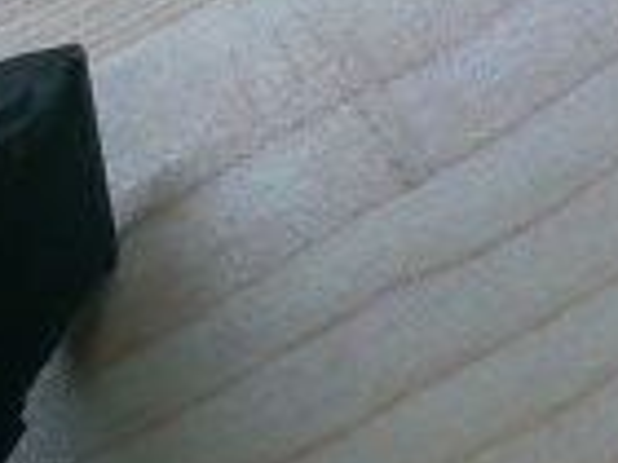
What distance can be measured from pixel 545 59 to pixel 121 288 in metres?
0.050

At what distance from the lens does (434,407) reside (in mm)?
94

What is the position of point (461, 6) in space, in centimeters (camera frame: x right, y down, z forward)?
(1.7, -2.5, 10.5)

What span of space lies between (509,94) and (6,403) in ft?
0.185

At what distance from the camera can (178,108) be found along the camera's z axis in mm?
107

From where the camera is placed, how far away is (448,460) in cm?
9.2

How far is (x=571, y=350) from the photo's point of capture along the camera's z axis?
93 millimetres

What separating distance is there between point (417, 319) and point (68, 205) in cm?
3.4

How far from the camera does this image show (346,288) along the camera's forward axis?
9.8 cm

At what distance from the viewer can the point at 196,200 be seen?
103 millimetres

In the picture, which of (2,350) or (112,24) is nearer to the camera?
(2,350)

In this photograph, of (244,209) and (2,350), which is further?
(244,209)

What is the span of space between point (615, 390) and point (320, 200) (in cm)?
3.5

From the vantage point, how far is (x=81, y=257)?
8.8 centimetres

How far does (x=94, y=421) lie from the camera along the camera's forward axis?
0.099 m

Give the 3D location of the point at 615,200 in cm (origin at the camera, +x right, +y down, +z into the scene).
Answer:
(3.2, -0.3, 9.6)

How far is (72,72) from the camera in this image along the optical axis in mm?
84

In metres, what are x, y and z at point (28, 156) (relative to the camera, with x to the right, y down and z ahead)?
(-0.021, -0.006, 0.079)

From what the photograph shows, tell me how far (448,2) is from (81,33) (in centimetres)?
4.1
